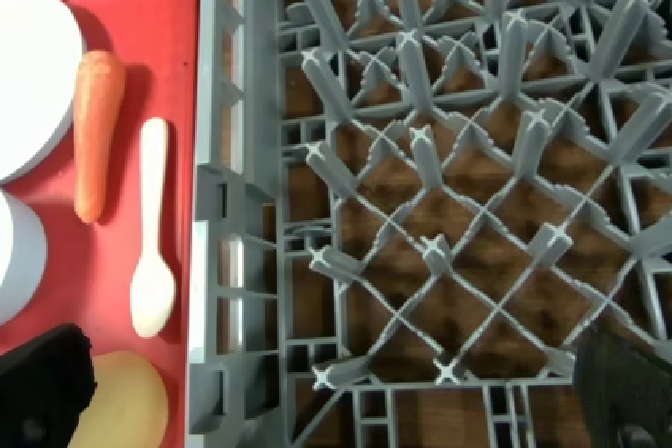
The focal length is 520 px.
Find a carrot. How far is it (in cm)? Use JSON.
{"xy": [102, 68], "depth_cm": 38.4}
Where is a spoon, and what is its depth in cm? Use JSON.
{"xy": [154, 287], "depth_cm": 34.3}
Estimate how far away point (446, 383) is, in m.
0.278
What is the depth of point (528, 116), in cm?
23.3
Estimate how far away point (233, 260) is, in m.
0.280
